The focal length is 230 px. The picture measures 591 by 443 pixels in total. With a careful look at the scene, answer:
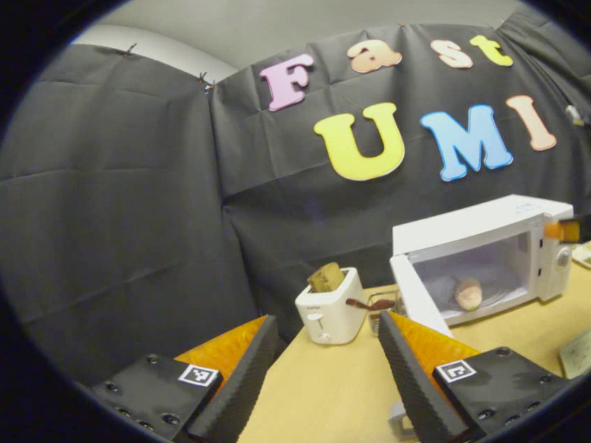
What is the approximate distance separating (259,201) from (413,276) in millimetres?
752

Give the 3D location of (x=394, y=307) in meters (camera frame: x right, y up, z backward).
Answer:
(0.235, -0.243, -0.476)

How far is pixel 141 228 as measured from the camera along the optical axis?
652 millimetres

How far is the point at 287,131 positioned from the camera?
0.927m

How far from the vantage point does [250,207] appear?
96.0cm

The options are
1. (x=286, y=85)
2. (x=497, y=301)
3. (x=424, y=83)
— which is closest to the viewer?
(x=497, y=301)

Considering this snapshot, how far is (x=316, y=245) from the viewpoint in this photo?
0.889m

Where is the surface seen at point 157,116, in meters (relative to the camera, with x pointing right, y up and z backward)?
(-0.638, 0.516, -0.762)

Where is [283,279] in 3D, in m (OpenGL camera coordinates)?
(-0.055, -0.286, -0.951)

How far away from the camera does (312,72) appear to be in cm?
90.4

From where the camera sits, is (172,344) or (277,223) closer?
(172,344)

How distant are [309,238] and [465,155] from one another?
2.459ft

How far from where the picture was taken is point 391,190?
79.9 centimetres

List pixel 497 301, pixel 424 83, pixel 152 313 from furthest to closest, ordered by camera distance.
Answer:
pixel 424 83 > pixel 152 313 > pixel 497 301

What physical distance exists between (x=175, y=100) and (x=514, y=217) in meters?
1.400

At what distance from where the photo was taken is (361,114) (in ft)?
2.677

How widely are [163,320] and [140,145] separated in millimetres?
739

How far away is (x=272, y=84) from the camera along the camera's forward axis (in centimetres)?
97.2

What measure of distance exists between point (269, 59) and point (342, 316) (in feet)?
4.826

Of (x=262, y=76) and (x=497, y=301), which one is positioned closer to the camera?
(x=497, y=301)

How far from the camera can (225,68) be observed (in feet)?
5.770

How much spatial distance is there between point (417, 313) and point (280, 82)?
1.220 m
